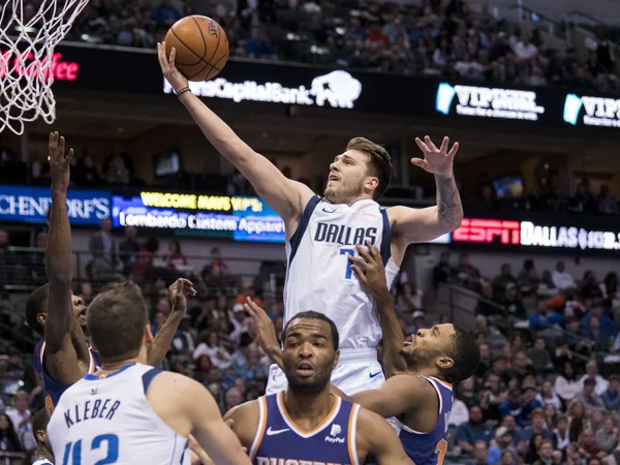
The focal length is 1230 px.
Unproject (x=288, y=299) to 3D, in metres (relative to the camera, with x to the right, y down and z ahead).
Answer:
(-0.10, 0.32, 5.98)

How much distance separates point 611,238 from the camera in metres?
27.0

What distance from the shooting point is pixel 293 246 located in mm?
6066

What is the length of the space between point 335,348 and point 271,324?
30cm

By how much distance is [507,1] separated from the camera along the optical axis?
30.2m

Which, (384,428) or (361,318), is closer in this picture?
(384,428)

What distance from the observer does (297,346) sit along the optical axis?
497cm

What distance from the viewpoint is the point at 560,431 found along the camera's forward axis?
16.6 metres

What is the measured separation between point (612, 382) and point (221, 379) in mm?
6490

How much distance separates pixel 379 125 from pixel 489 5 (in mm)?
4543

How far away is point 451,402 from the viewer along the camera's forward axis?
19.3ft

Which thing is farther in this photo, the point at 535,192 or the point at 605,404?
the point at 535,192

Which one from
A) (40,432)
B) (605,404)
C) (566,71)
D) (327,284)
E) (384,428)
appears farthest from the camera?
(566,71)

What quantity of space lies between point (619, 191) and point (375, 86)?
11.9 m

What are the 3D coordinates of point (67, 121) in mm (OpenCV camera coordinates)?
(-5307, -2433, 26798)

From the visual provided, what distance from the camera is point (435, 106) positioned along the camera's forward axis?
81.8ft

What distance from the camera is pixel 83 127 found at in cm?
2739

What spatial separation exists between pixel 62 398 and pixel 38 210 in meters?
17.6

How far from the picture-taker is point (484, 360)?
1876cm

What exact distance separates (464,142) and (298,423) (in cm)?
2492

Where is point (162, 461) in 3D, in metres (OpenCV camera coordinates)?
(-0.52, 0.81, 4.35)

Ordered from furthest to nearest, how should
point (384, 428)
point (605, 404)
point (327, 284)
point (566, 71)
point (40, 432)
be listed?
point (566, 71) > point (605, 404) > point (40, 432) > point (327, 284) > point (384, 428)
